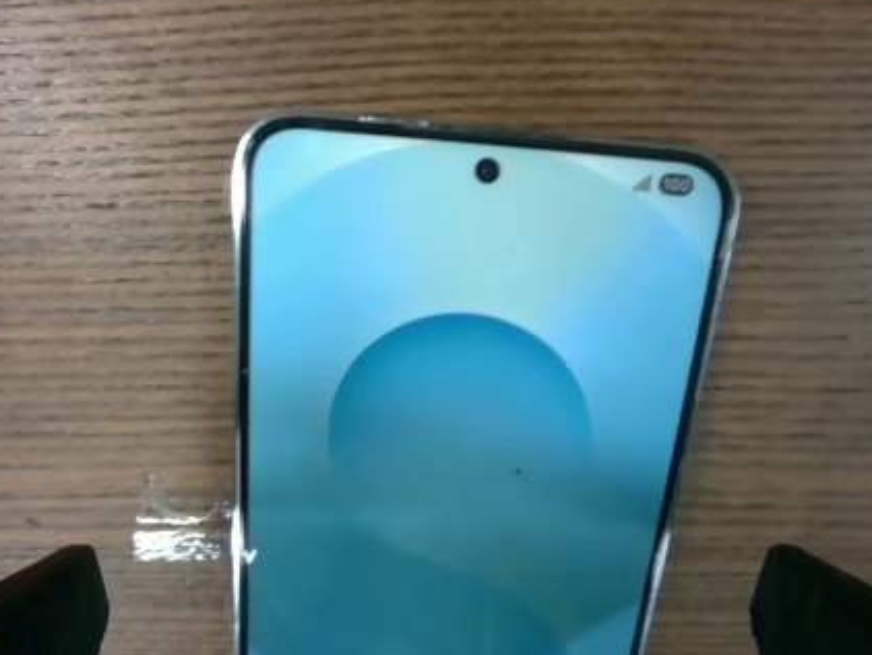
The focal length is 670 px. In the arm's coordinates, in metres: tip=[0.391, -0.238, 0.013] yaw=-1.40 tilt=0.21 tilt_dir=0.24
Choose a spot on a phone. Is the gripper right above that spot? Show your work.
Phone: at (482, 269)
Where the gripper would land: (431, 517)
Offset right in the image ≈ 0.007 m
Offset up in the image ≈ 0.042 m
Image right, in the arm's axes = (cos(yaw), sin(yaw)) = (cos(-1.40), sin(-1.40)) = (0.170, -0.985)
Image up, in the arm's axes = (-sin(yaw), cos(yaw)) = (0.985, 0.170)
Move = offset right * image right + offset up * image up = 0.007 * (0.170, -0.985) + 0.042 * (0.985, 0.170) = (0.043, 0.000) m
Target = tip + move = (0.391, -0.238) + (0.043, 0.000) = (0.434, -0.238) m
Distance to move = sqrt(0.043^2 + 0.000^2) = 0.043 m
Lined up (within 0.02 m)? 0.043 >= 0.02, so no
